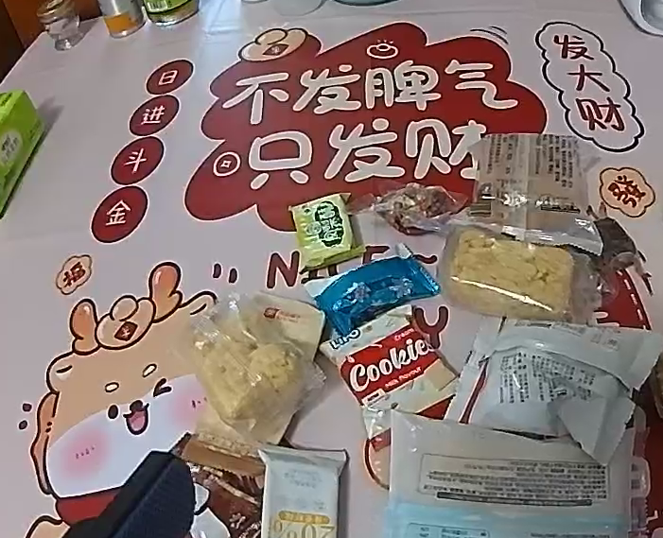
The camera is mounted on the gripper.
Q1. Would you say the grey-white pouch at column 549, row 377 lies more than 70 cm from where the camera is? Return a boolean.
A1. false

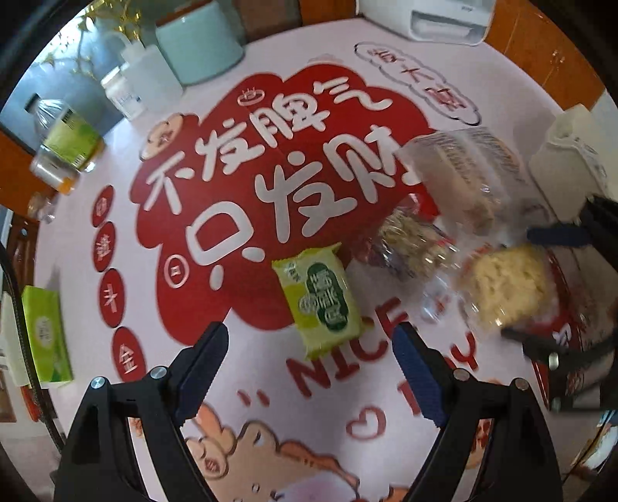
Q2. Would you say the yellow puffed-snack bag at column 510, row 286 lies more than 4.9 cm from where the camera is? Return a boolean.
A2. true

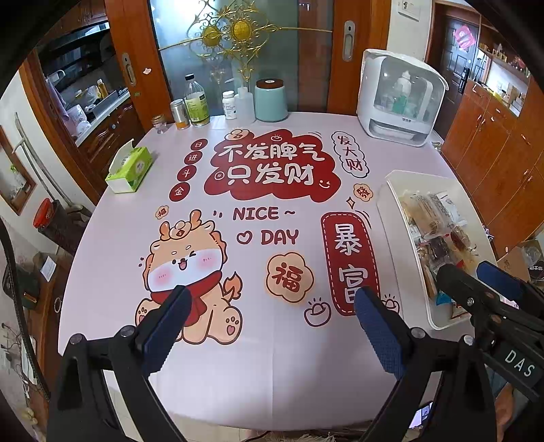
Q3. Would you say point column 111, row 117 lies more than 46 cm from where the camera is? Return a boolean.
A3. true

